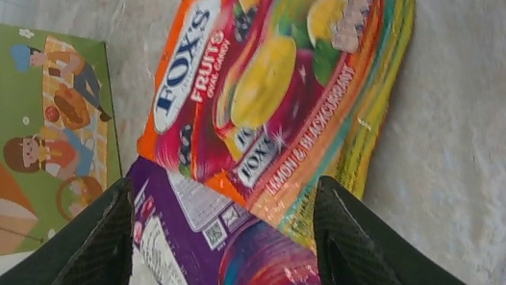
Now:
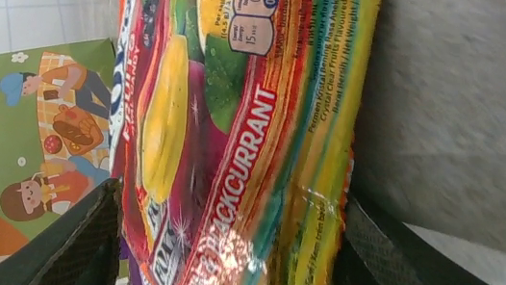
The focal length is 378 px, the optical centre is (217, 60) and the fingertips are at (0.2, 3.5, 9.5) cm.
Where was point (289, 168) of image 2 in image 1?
[356, 106]
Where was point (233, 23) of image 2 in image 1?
[335, 35]
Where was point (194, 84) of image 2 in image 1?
[303, 60]
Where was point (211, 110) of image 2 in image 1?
[316, 74]
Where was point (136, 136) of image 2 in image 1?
[217, 95]
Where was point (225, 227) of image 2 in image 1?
[317, 133]
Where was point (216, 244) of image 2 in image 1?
[308, 143]
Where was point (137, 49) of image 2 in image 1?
[227, 42]
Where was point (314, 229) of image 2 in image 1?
[362, 138]
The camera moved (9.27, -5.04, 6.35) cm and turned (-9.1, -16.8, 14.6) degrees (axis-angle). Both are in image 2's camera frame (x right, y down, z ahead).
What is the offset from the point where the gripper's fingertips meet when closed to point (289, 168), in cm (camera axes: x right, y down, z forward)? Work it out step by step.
Same point in image 1: (356, 106)
Lens distortion: small
With the camera's turn undone = (356, 106) rotated by (9.1, 16.8, -14.6) degrees = (502, -10)
Disparity in x = 502 - 289 = 213 px
Pixels from centre = 502 - 217 = 285 px
Depth = (focal length * move right - pixels from centre * move ahead) / disparity = (378 * 9.27 - 285 * 6.35) / 213 = (3504.06 - 1809.75) / 213 = 1694.31 / 213 = 8.0 cm
Right of the camera = (x - centre x) * depth / focal length = (289 - 217) * 8.0 / 378 = 1.5 cm
Down from the camera = (y - centre y) * depth / focal length = (168 - 60) * 8.0 / 378 = 2.3 cm
Offset = (right, down, depth) - fingertips = (1.5, 2.3, 8.0) - (0.2, 3.5, 9.5) = (1.3, -1.2, -1.5) cm
Between the fingers? maybe
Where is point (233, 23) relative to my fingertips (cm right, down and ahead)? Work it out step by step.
Same point in image 1: (335, 35)
Lens distortion: small
With the camera's turn undone = (335, 35) rotated by (9.1, 16.8, -14.6) degrees = (457, -86)
Disparity in x = 457 - 233 = 224 px
Pixels from centre = 457 - 217 = 240 px
Depth = (focal length * move right - pixels from centre * move ahead) / disparity = (378 * 9.27 - 240 * 6.35) / 224 = (3504.06 - 1524) / 224 = 1980.06 / 224 = 8.8 cm
Right of the camera = (x - centre x) * depth / focal length = (233 - 217) * 8.8 / 378 = 0.4 cm
Down from the camera = (y - centre y) * depth / focal length = (23 - 60) * 8.8 / 378 = -0.9 cm
Offset = (right, down, depth) - fingertips = (0.4, -0.9, 8.8) - (0.2, 3.5, 9.5) = (0.2, -4.4, -0.7) cm
Between the fingers? no
